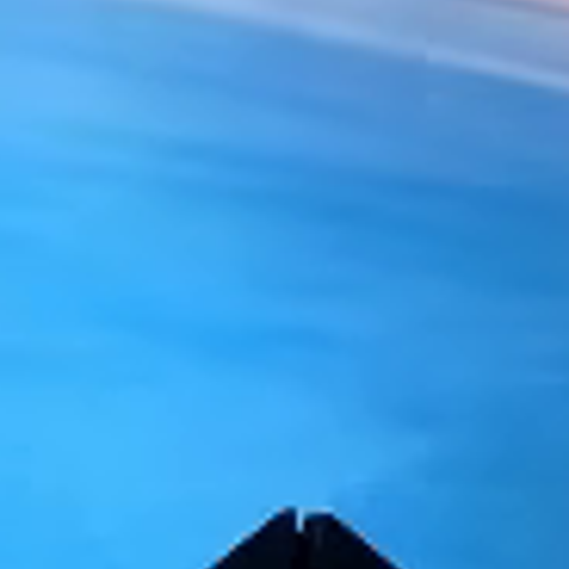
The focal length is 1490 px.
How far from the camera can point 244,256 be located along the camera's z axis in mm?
523

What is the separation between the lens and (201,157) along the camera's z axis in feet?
1.721

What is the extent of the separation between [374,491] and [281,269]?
0.085 metres

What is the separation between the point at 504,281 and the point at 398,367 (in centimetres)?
5.2

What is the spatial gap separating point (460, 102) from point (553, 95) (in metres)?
0.038

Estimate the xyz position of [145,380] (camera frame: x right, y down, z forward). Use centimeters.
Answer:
(-4.8, 3.3, 50.9)

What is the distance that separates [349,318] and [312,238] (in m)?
0.032

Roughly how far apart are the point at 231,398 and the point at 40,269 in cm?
7.9

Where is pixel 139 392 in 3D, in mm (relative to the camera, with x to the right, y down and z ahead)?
(-50, 37, 508)

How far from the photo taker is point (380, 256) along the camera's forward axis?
535 millimetres

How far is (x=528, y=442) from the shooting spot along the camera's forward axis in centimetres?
53.9

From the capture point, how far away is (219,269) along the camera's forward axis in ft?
1.708

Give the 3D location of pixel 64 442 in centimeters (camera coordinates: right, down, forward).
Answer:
(-7.4, 5.3, 49.9)

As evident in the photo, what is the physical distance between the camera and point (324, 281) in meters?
0.529

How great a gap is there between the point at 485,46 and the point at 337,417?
0.151 meters

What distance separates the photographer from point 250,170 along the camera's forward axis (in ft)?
1.733

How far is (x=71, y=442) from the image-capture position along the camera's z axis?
0.500m

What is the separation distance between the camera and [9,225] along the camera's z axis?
505mm
